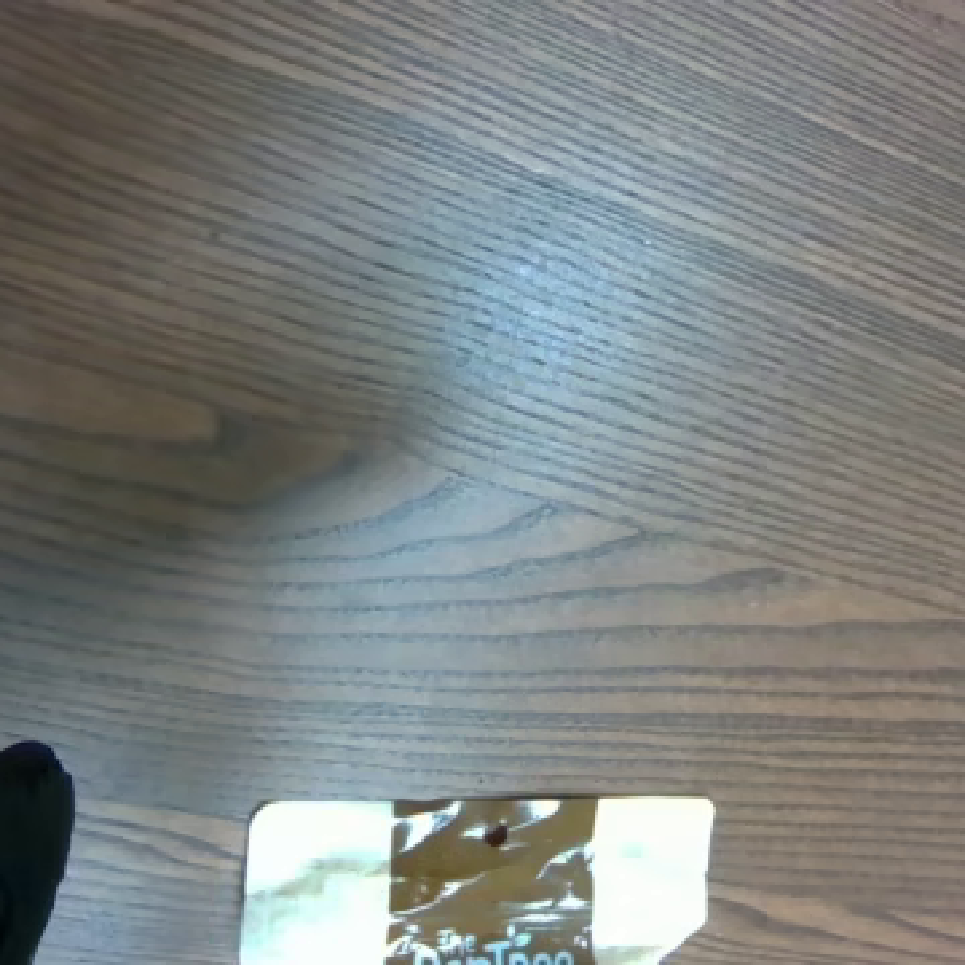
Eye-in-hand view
In the tool frame, what is the left/right and up/down move toward the packet? (in centimeters)
Answer: right by 0.3cm, down by 18.1cm
Please tell me the depth of the packet as seen from the camera. (in centimeters)
Answer: 29.8cm
